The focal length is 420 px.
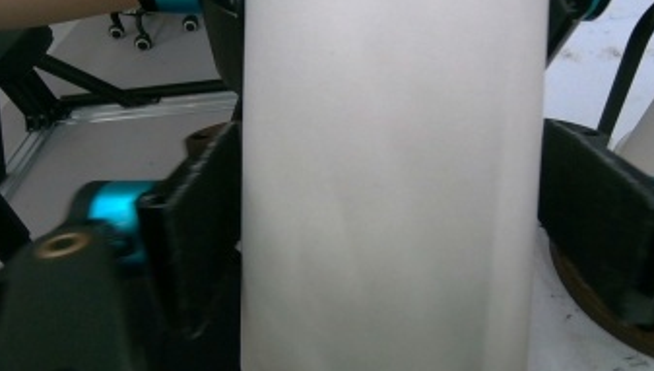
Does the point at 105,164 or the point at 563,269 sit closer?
the point at 563,269

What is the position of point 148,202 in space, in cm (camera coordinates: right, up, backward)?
(-3.0, -0.3, -7.4)

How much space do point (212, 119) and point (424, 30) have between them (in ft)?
4.626

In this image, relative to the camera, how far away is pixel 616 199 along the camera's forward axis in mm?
75

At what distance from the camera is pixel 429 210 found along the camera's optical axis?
68mm

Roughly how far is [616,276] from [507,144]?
0.034 m

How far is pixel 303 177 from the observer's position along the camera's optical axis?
0.071 metres

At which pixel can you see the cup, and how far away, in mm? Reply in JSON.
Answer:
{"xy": [387, 171], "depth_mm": 68}

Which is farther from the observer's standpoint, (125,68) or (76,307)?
(125,68)

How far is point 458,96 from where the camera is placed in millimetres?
66

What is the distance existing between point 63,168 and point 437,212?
151.9 cm

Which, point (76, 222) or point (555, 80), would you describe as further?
point (555, 80)

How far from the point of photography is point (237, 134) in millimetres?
102

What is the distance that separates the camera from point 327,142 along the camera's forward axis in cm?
6.9

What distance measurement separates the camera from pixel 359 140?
6.8 centimetres

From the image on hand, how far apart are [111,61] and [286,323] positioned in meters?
2.006

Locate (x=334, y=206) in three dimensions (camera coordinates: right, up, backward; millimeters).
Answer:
(1, -3, -70)

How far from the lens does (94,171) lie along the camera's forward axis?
4.279 ft
